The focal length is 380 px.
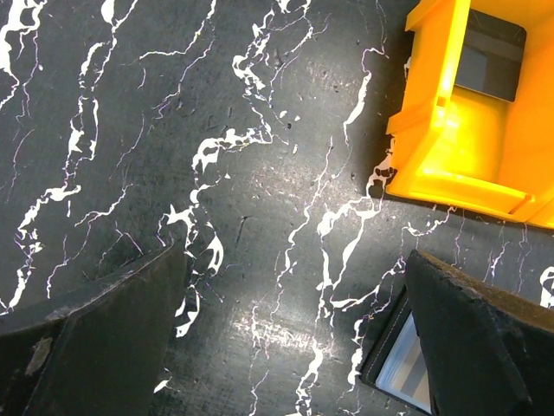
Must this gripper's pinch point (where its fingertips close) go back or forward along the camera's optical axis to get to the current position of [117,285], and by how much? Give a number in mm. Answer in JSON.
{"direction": "back", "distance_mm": 45}

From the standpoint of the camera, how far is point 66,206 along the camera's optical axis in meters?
0.270

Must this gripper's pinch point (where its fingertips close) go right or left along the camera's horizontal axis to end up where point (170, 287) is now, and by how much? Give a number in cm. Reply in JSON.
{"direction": "left", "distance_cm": 4.4}

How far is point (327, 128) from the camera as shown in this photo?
0.978 feet

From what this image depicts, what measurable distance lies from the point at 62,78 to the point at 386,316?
303 mm

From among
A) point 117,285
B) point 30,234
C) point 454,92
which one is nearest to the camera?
point 117,285

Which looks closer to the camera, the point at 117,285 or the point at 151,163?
the point at 117,285

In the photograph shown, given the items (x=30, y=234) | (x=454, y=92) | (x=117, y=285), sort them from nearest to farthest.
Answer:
1. (x=117, y=285)
2. (x=30, y=234)
3. (x=454, y=92)

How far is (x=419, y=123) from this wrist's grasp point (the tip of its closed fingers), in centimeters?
15.3

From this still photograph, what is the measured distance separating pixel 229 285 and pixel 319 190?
3.98 inches

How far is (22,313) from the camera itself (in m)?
0.086

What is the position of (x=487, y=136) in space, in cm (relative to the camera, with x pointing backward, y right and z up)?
(-31.4, 18.3, 6.2)

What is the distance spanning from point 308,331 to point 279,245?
0.071m

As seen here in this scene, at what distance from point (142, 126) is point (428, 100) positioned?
0.658 feet

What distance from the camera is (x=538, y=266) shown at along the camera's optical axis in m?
0.323

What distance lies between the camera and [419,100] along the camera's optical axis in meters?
0.259

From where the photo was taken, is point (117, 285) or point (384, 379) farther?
point (384, 379)

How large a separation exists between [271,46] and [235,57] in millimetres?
30

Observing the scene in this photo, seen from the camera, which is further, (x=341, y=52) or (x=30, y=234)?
(x=341, y=52)

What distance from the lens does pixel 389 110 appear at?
30.6cm

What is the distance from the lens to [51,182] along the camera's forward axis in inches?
10.60

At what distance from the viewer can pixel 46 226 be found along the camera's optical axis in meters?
0.268

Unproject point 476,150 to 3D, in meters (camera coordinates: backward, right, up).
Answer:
(-0.313, 0.172, 0.050)

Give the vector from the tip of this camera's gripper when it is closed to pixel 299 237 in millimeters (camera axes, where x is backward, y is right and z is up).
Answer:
(-144, 12, -4)

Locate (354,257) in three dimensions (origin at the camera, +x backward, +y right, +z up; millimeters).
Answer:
(-299, 63, -40)

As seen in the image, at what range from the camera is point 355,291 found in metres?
0.298

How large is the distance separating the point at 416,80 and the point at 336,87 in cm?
6.2
